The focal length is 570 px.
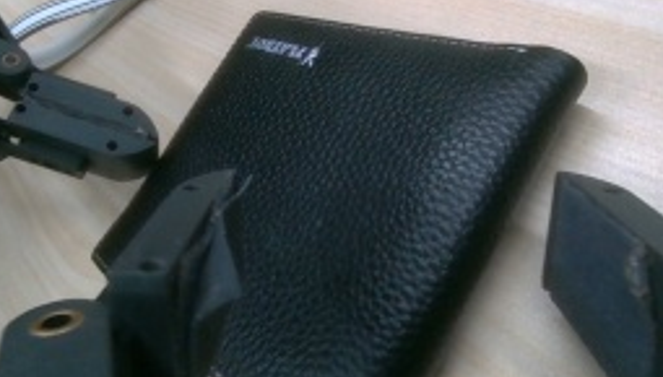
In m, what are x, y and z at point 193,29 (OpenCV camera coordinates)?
(-0.054, -0.062, 0.220)

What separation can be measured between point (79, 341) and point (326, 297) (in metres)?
0.071

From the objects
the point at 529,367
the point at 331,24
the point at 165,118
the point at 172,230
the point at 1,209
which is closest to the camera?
the point at 172,230

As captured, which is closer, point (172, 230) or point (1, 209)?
point (172, 230)

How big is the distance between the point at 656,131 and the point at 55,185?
20.9 cm

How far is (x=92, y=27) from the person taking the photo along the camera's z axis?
0.253 meters

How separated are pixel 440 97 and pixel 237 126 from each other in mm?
62

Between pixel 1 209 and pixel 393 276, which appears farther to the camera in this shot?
pixel 1 209

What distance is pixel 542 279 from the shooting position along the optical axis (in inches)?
4.65

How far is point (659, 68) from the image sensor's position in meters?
0.125

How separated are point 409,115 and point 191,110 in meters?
0.080

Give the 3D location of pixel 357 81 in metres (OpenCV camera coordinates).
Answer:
(0.007, -0.028, 0.149)

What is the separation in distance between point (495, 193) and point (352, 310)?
0.040 meters

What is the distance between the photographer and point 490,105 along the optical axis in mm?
126

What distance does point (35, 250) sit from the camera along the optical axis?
0.708 ft

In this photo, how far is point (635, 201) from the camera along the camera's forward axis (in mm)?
81

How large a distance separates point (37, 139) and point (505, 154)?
0.426 ft

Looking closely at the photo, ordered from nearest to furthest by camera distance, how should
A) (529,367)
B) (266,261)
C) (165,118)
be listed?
1. (529,367)
2. (266,261)
3. (165,118)

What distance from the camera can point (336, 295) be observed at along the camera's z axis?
5.02 inches

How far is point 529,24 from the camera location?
0.146 m

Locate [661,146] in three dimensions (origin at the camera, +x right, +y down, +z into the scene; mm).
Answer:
(71, -9, 119)

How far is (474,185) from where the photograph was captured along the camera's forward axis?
4.75 inches

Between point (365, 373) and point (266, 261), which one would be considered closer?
point (365, 373)
